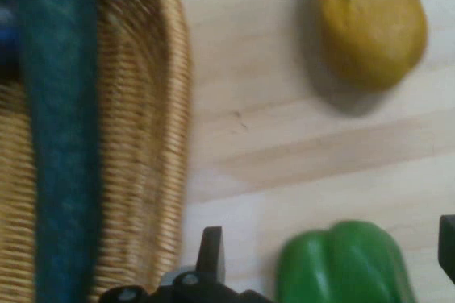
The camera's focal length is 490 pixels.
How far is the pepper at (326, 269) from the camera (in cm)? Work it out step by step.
Physical size ≈ 6.7 cm
Edges: (275, 274), (404, 263)
Apparent size = sqrt((404 - 275)^2 + (274 - 263)^2) = 129 px
Distance = focal length * physical size / apparent size = 490 * 6.7 / 129 = 25.4 cm
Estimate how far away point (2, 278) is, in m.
0.308
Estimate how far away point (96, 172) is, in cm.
26.6
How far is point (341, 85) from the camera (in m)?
0.292
